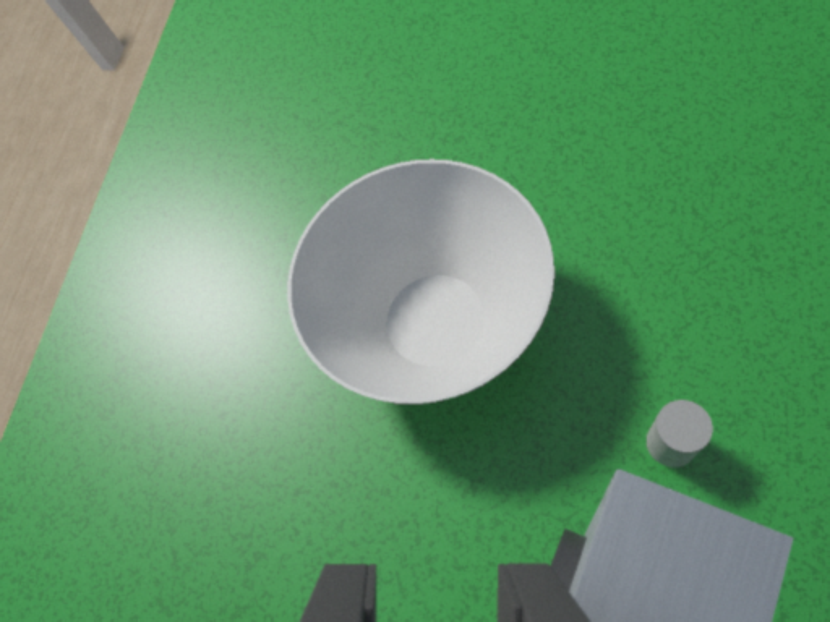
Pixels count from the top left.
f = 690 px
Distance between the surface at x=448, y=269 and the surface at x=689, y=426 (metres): 0.173 m
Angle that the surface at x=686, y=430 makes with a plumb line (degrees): 90°
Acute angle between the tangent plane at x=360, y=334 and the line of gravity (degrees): 37°
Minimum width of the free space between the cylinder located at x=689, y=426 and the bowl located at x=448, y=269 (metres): 0.075 m
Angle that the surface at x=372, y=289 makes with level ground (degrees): 52°
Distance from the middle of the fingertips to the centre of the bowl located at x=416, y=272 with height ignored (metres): 0.171 m
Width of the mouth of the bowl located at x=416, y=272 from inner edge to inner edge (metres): 0.142 m
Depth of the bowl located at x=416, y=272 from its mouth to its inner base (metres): 0.067 m
